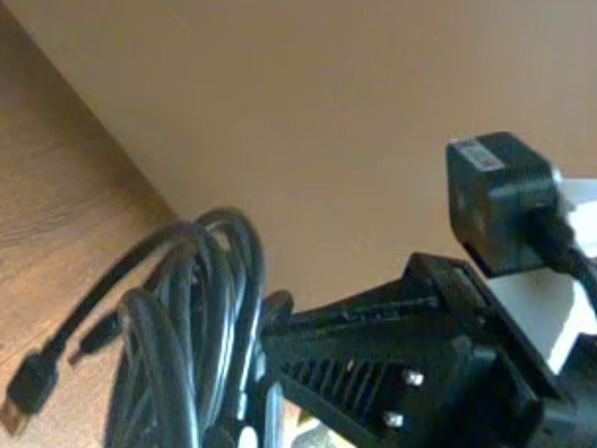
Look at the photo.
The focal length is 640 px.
range to the surface at (305,213) (centimetres):
89.7
the surface at (332,112) depth from viewpoint (centimetres):
86.0
the surface at (580,191) depth value (centimetres):
22.0
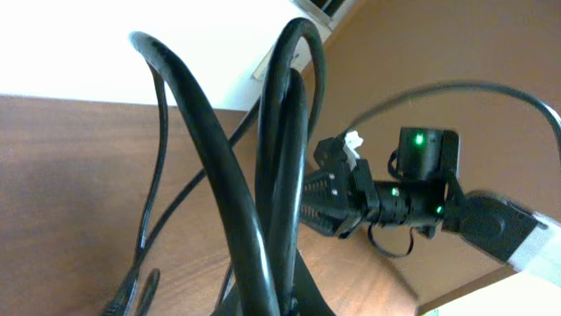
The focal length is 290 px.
range to the surface at (198,20) (centimetres):
60.4
the surface at (155,257) depth from viewpoint (centimetres):
44.2
the surface at (397,239) depth value (centimetres):
91.5
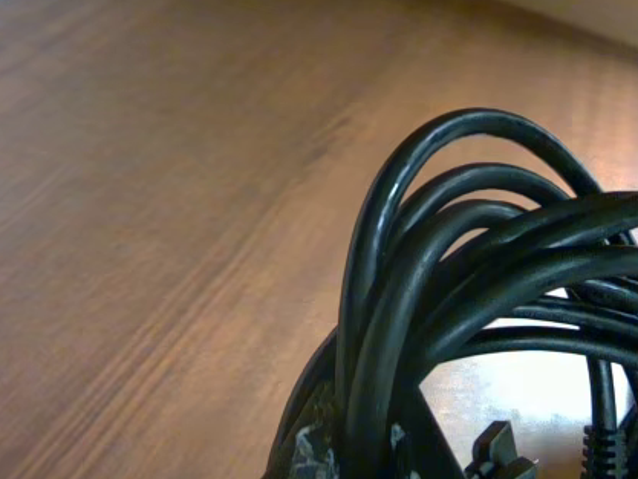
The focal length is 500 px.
range to the surface at (496,345) (centimetres):
10.8
the surface at (72,340) depth from viewpoint (centimetres):
35.3
the surface at (259,49) depth value (centimetres):
57.6
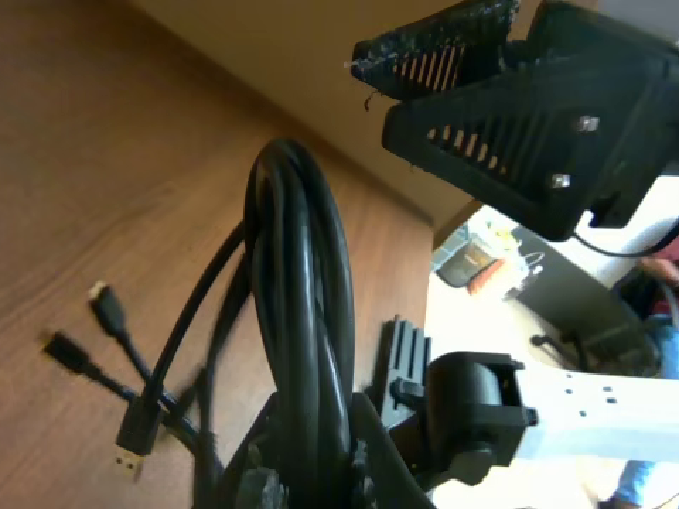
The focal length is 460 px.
range to the surface at (674,41) (centimetres):
16.2
the surface at (177,54) depth from viewpoint (centimetres):
77.5
the surface at (406,157) depth value (centimetres):
16.2
